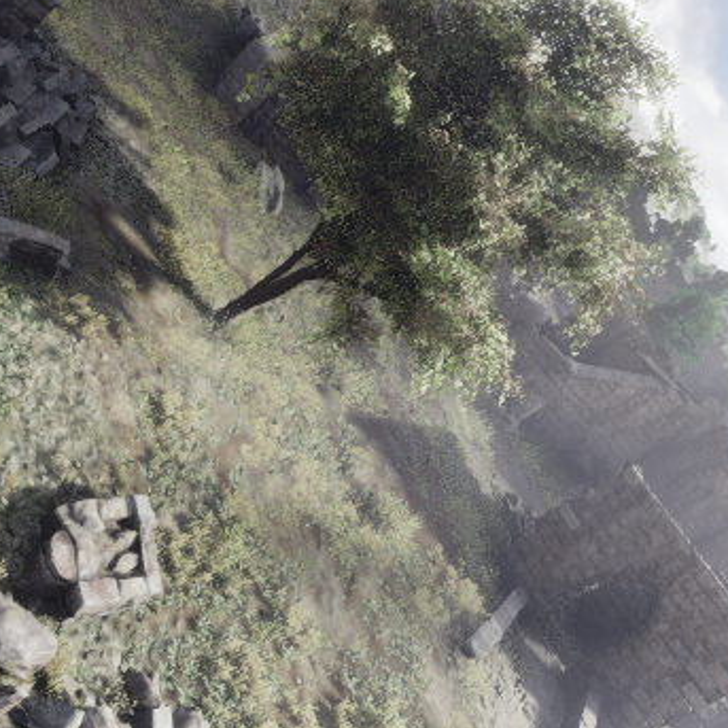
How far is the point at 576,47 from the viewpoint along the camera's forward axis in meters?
11.4

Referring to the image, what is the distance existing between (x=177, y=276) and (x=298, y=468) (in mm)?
4794

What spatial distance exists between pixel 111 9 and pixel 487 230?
15354mm

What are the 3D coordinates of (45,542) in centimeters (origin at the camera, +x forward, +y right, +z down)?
(813, -384, 214)

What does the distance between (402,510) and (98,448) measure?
26.3ft

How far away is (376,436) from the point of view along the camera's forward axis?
18.2 m

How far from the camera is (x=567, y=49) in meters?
11.1

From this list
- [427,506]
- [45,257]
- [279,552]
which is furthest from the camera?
[427,506]

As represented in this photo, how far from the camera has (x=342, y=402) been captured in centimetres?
1796

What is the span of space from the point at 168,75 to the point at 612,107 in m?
13.8

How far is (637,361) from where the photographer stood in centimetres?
4214

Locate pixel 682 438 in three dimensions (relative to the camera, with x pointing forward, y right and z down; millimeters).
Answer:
(37521, 17140, 3949)

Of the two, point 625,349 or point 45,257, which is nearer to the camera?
point 45,257

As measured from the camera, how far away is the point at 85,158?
13.6 metres

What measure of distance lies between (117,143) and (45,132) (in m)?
2.52

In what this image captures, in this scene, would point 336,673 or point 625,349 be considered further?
point 625,349

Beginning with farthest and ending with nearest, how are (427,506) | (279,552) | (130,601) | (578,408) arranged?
(578,408) → (427,506) → (279,552) → (130,601)

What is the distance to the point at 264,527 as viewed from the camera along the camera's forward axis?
498 inches

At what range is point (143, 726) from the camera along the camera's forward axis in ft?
26.5

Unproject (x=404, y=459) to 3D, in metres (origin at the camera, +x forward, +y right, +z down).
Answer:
(18.36, 1.06, 2.53)

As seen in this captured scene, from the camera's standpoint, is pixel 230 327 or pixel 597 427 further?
pixel 597 427

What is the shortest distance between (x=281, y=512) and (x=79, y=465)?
4.75 meters

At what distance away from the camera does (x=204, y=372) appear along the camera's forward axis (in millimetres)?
13616
